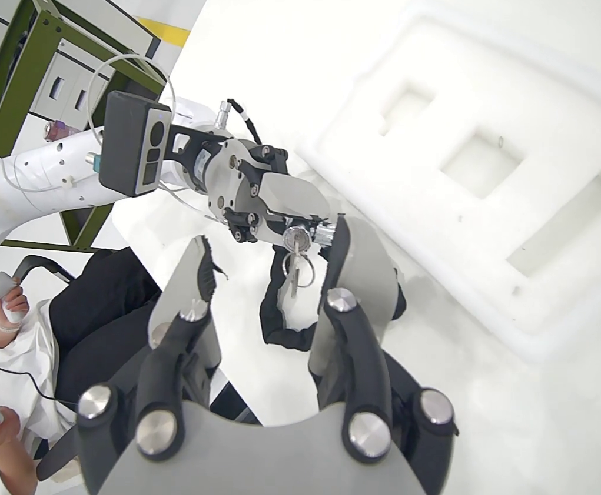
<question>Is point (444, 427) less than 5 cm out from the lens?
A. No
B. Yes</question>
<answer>A</answer>
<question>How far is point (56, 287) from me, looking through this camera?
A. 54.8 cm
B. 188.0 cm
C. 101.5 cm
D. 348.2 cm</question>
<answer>B</answer>
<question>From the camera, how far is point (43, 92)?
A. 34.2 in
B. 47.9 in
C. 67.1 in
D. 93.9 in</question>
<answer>B</answer>
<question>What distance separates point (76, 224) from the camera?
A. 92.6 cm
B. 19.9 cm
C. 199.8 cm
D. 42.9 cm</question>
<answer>A</answer>
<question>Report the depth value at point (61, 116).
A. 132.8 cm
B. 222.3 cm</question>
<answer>A</answer>
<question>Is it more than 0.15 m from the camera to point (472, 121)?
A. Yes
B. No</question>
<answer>A</answer>
